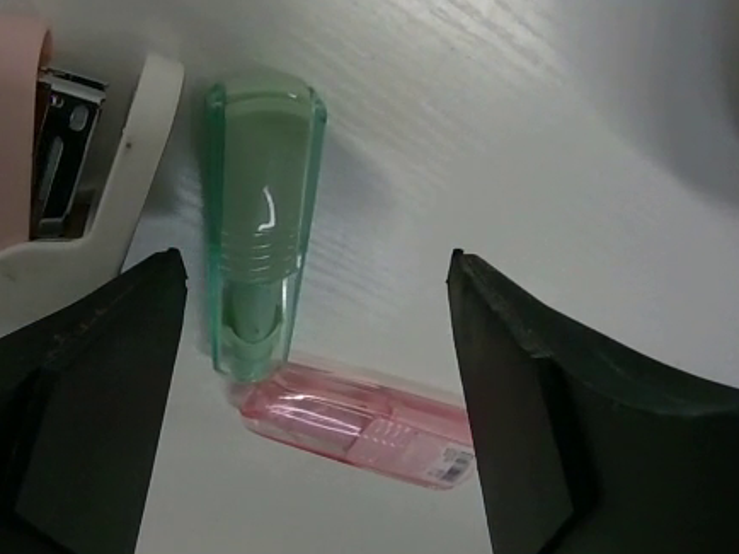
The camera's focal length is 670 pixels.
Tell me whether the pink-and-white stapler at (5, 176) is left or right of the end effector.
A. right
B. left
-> B.
